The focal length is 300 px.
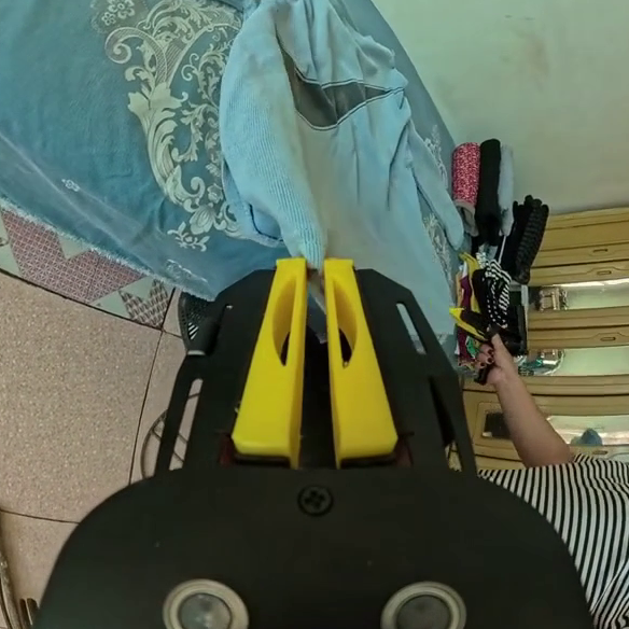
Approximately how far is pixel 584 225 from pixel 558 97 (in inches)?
42.41

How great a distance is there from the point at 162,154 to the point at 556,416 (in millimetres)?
2306

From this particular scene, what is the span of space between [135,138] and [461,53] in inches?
53.45

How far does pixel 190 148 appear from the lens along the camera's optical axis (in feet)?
1.095

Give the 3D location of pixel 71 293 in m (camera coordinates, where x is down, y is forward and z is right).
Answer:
(-0.037, 0.697, -0.695)

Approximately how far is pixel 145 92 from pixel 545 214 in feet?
6.263

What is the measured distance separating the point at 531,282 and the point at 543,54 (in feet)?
4.847

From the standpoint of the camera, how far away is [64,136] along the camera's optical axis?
0.722 feet

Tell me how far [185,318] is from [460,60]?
4.997 feet

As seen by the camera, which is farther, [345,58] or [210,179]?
[345,58]

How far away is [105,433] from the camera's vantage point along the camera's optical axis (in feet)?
2.578

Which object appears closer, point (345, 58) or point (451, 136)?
point (345, 58)

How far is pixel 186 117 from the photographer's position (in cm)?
32.3

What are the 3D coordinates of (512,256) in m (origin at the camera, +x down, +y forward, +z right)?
(-0.291, 1.445, 1.105)

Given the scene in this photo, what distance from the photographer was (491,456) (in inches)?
66.47

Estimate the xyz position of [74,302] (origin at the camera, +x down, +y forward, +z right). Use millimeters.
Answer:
(-13, 708, -690)

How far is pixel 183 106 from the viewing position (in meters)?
0.316

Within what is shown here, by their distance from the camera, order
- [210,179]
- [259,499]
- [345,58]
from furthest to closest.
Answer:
[345,58]
[210,179]
[259,499]

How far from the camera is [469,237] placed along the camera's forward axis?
1423 millimetres

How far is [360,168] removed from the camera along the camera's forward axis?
62.1cm

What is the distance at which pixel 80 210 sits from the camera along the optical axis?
34.9 cm

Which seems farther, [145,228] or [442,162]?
[442,162]

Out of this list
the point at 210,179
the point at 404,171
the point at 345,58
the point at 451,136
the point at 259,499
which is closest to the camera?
the point at 259,499
